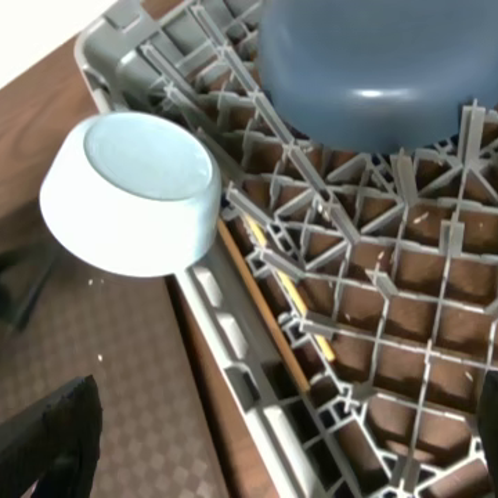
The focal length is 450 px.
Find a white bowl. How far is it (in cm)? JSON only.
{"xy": [130, 192], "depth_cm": 25.7}
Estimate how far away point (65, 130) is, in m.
0.506
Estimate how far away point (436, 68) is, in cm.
28.5
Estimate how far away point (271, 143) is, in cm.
40.2
